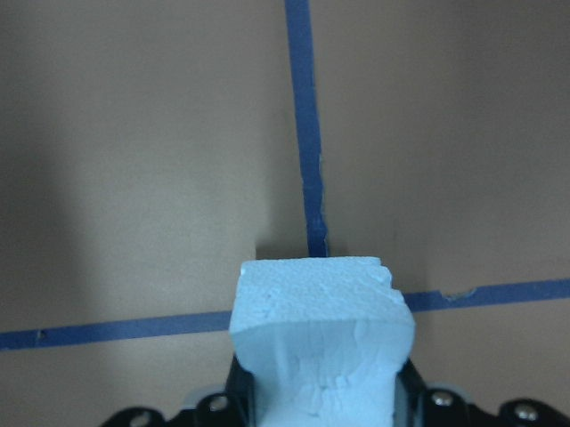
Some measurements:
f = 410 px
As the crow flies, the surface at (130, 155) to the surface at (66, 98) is 4 cm.
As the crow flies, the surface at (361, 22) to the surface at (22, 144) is 16 cm.
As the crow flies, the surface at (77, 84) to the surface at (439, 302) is 19 cm.
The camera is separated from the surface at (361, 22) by 17 cm.
